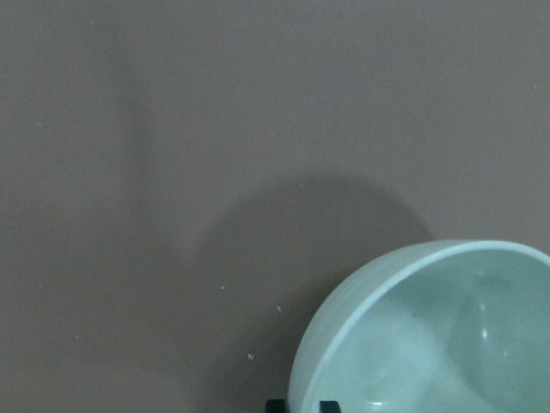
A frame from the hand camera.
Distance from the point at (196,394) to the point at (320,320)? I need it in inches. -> 2.5
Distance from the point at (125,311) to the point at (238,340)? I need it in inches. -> 1.9
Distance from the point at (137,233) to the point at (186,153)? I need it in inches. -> 1.5
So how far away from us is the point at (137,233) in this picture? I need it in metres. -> 0.158
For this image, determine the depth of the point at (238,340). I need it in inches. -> 6.9
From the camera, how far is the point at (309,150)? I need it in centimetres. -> 17.4
